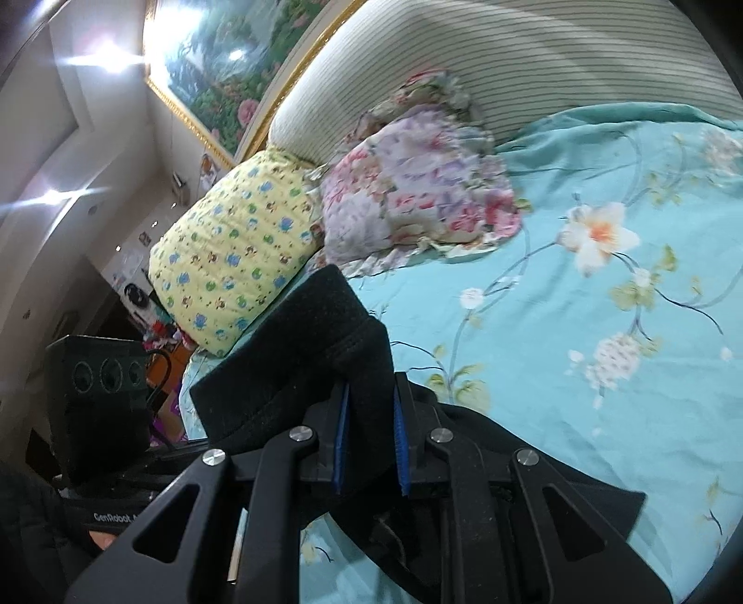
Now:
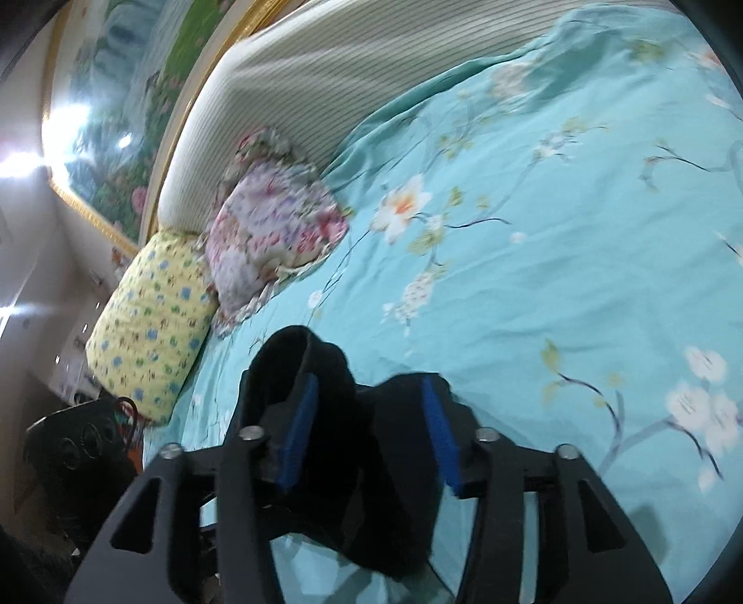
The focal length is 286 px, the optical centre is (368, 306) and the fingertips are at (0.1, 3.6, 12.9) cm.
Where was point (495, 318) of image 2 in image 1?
[692, 436]
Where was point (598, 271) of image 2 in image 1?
out of view
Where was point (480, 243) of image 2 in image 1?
[695, 339]
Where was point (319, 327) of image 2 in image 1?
[478, 340]
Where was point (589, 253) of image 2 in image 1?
out of view
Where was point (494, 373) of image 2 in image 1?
[672, 491]
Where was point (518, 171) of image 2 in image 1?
[730, 269]
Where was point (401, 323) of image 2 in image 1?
[592, 388]
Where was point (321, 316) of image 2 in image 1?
[481, 325]
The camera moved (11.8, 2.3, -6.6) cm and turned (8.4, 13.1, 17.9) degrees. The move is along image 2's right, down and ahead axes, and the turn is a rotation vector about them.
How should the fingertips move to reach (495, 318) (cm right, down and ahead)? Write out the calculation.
In image 1: (692, 436)
Lens distortion: too large to triangulate
Estimated depth ≈ 17.6 cm
Right of the camera ≈ 8.4 cm
Down from the camera ≈ 0.8 cm
Offset = (right, down, depth) - fingertips = (8.4, 0.8, 17.6) - (0.1, 3.6, 12.9) = (8.3, -2.8, 4.7) cm
Between the fingers? no
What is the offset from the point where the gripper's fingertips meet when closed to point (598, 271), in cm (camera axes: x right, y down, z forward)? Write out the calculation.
In image 1: out of view, so can't triangulate
Estimated depth ≈ 12.8 cm
Right of the camera ≈ 13.6 cm
Down from the camera ≈ -2.1 cm
Offset = (right, down, depth) - fingertips = (13.6, -2.1, 12.8) - (0.1, 3.6, 12.9) = (13.5, -5.7, -0.1) cm
Between the fingers? no
